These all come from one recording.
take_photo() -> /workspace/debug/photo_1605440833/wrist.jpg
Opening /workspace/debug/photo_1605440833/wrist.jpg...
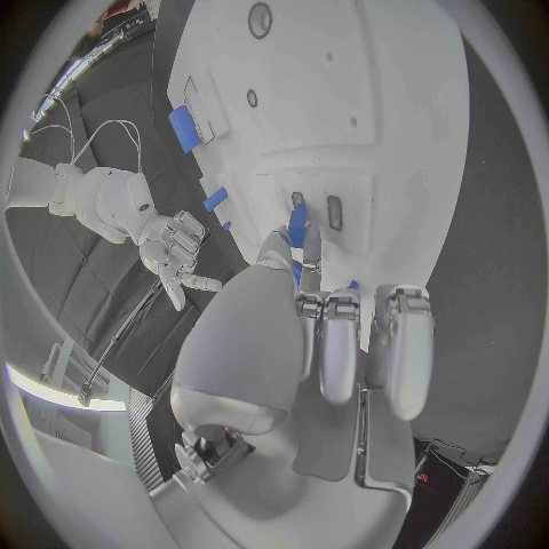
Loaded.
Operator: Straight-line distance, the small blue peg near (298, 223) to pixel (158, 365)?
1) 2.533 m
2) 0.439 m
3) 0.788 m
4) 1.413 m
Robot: 4)
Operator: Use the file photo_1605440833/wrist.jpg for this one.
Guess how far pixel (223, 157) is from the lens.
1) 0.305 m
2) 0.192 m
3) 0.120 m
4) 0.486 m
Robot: 2)
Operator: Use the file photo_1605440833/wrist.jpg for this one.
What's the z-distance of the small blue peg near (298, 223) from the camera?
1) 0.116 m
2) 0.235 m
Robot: 1)
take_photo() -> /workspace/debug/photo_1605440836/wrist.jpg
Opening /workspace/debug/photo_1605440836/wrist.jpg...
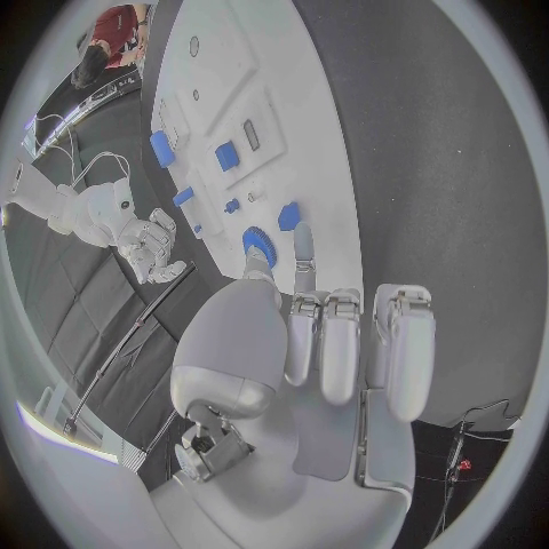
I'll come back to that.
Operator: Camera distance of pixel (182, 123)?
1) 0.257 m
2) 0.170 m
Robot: 2)
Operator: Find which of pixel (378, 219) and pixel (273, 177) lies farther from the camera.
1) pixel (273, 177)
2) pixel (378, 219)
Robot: 1)
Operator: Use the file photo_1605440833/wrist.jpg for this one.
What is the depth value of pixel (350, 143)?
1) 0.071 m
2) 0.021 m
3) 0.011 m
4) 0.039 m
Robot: 1)
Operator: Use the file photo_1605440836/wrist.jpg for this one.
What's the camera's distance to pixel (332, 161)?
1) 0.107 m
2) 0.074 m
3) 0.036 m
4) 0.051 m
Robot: 1)
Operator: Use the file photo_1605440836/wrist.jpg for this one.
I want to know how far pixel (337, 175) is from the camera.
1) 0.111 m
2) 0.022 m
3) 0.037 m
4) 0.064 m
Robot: 1)
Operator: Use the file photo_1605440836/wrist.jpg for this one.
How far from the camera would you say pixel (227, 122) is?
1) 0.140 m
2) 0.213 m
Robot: 1)
